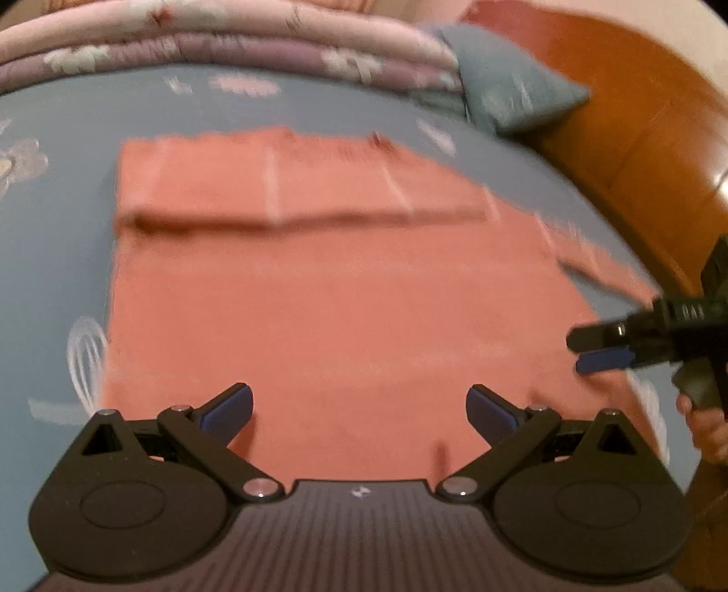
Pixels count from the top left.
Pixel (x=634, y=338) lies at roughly 154mm from the camera.
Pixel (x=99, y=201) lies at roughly 223mm from the camera.
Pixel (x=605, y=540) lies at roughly 36mm from the camera.
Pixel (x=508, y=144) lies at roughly 860mm from the camera.
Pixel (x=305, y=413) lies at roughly 173mm from the camera.
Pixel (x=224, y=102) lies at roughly 437mm from the camera.
